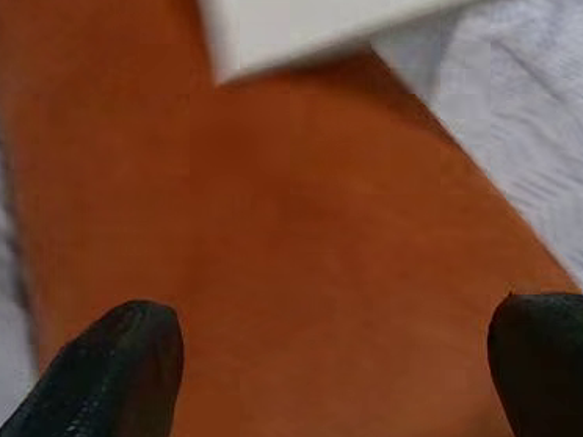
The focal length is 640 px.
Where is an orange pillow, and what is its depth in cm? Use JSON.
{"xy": [333, 252], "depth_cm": 21.8}
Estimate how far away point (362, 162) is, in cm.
24.5
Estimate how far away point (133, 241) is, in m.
0.223
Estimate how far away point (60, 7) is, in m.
0.319
